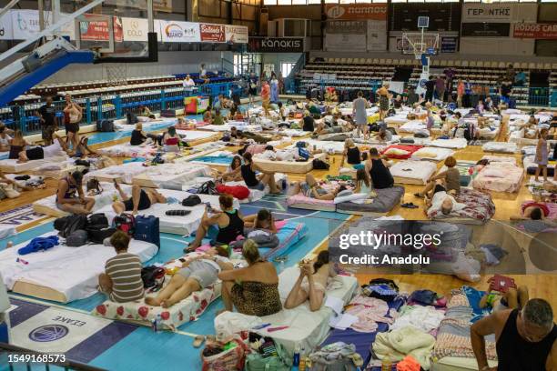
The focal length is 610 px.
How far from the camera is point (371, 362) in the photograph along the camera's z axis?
626cm

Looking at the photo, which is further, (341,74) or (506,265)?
(341,74)

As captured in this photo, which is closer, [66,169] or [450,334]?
[450,334]

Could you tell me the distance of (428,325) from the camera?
7.00m

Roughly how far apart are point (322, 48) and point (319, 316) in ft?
122

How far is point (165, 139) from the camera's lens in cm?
1834

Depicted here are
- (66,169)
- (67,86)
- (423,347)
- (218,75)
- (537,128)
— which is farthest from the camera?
(218,75)

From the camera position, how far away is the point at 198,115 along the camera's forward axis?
2738cm

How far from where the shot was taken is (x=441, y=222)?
1023 cm

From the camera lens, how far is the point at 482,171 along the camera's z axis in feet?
48.2

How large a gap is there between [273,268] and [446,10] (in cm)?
3519

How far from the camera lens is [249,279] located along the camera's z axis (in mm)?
6863

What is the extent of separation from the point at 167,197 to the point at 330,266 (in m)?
5.12

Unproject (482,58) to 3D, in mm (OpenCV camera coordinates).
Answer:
(12831, -7973, 38000)

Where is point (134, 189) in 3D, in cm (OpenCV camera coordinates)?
(-263, 7, 1104)

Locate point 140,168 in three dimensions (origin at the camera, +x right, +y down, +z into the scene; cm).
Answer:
(-342, -42, 1500)

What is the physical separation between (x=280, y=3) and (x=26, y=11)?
85.1 ft

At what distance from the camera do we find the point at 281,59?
140 feet

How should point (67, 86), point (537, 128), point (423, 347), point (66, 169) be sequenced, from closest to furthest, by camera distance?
point (423, 347) < point (66, 169) < point (537, 128) < point (67, 86)

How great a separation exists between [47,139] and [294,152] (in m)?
7.75

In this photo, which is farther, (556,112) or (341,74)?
(341,74)

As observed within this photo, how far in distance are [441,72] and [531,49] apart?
5372 mm

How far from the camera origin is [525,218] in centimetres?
1078
